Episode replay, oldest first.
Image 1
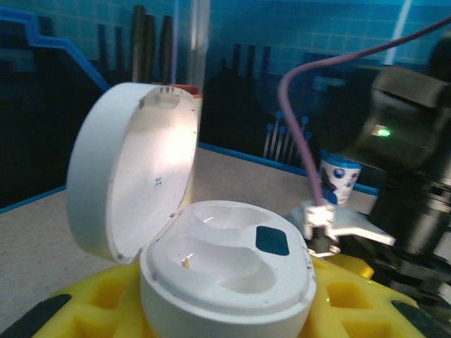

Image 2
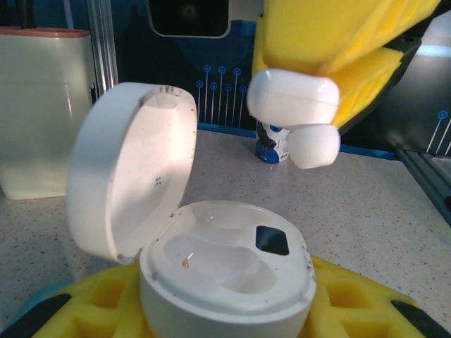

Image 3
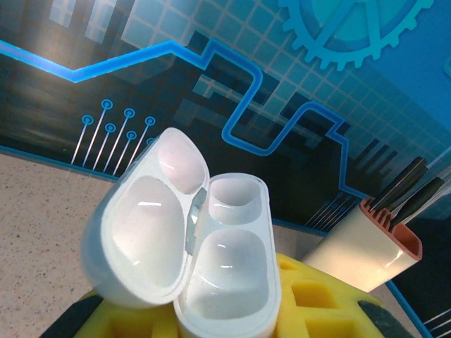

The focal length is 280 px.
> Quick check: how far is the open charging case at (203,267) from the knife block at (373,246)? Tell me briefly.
Around 512 millimetres, point to point.
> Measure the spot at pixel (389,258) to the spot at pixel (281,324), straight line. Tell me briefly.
That's roughly 513 millimetres.
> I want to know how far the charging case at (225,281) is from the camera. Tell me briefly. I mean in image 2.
About 54 millimetres from the camera.
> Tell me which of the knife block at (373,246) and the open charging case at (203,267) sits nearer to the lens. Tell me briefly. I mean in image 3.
Going with the open charging case.
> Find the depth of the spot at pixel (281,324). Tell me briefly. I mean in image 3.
Its depth is about 53 millimetres.
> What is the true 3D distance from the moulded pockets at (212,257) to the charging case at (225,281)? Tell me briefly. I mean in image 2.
Somewhere around 7 millimetres.
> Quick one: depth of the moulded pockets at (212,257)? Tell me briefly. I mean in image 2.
59 millimetres or so.
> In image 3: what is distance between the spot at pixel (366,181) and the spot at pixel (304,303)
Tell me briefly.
roughly 750 millimetres
